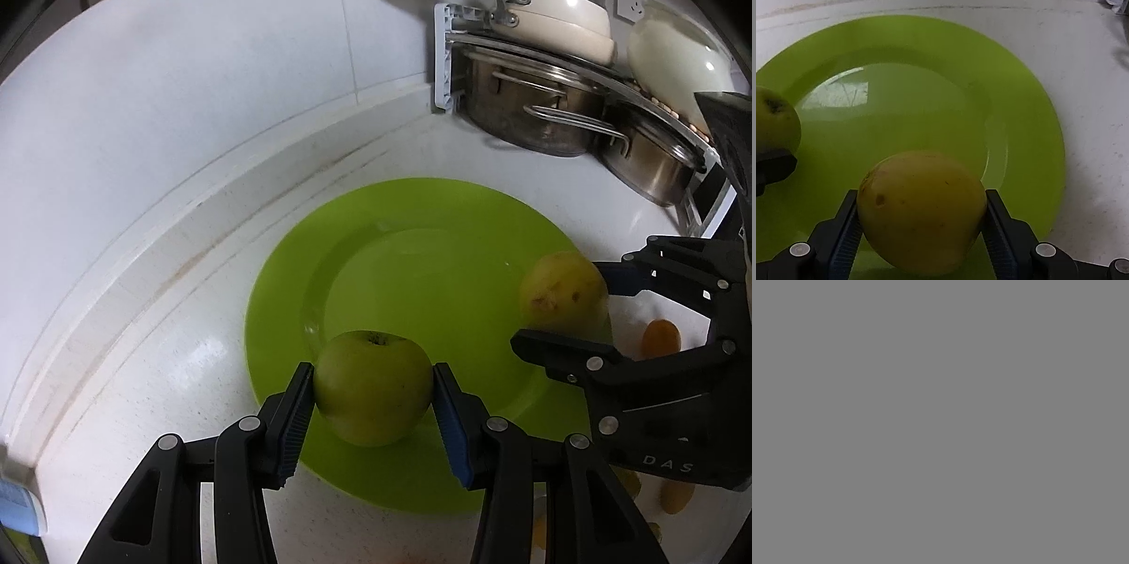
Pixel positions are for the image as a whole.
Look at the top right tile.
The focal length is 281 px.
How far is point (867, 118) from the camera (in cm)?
17.7
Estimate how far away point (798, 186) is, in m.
0.149
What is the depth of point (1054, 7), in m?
0.269
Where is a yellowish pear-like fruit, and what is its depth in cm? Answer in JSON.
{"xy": [920, 212], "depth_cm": 8.3}
